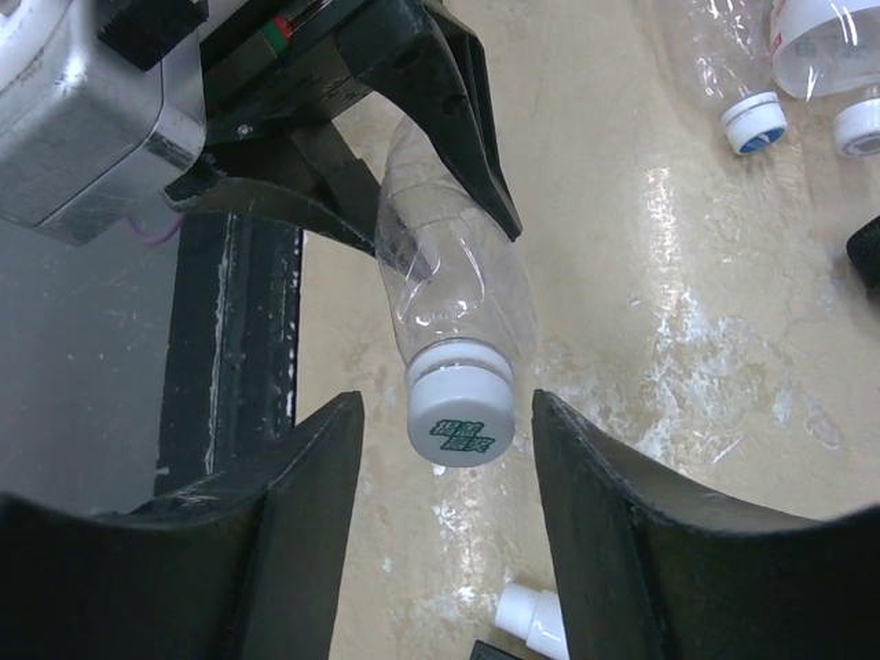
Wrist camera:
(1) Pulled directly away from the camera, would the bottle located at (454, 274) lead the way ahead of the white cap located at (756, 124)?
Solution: No.
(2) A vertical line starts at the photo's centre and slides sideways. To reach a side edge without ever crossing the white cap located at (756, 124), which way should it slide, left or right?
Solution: Left.
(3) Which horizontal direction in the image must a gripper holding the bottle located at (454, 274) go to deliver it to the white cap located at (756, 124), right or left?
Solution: Right.
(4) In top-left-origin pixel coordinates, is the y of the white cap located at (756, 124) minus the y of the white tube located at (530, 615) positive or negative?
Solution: Negative.
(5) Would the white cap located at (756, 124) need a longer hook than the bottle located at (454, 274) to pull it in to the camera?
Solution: Yes.
